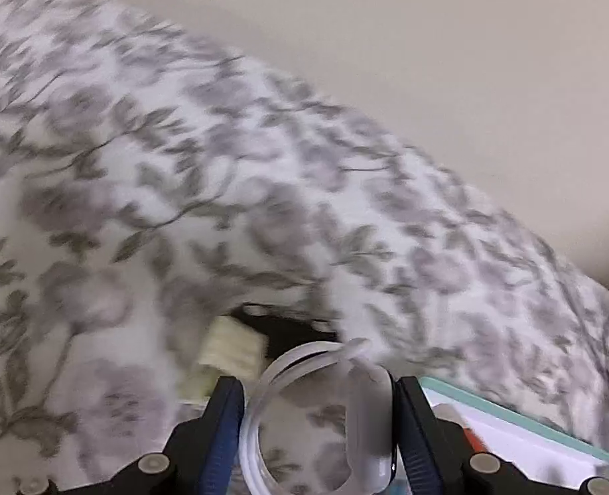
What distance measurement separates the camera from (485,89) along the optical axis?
15.82 inches

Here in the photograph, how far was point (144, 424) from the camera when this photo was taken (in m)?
0.21

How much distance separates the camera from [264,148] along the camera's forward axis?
364 mm

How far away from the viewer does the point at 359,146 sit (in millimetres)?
418

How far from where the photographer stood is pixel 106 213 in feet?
0.88

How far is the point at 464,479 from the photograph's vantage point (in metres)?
0.07

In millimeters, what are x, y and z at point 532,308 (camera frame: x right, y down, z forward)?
(248, 62, 391)

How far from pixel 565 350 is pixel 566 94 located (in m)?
0.29

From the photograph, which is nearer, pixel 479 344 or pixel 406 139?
pixel 479 344

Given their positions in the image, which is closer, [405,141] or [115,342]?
[115,342]

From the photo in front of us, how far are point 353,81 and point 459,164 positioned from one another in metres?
0.16

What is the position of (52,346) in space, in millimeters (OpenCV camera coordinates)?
(-152, 56, 207)

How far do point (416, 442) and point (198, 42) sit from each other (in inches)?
18.51

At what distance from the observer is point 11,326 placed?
0.20m

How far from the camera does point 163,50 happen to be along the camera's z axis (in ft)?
1.30

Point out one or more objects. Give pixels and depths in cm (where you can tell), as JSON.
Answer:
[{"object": "white smart band", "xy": [316, 445]}, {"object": "box", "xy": [522, 428], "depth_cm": 28.0}, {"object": "clip", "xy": [233, 352], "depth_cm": 20.7}]

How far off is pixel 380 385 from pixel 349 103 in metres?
0.40

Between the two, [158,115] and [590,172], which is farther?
[590,172]
